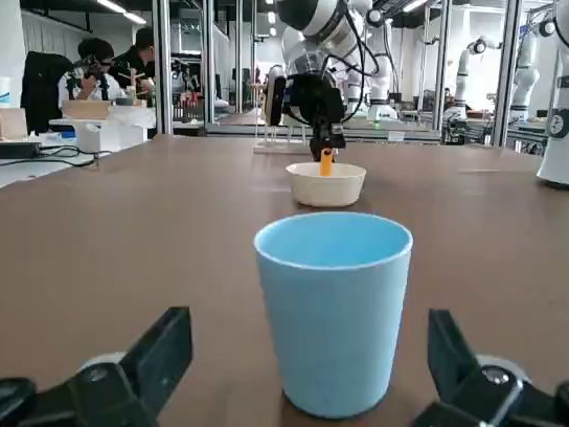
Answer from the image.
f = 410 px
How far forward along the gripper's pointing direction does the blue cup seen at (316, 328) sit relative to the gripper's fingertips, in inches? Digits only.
0.8
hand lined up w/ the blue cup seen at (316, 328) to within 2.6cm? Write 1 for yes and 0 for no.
1
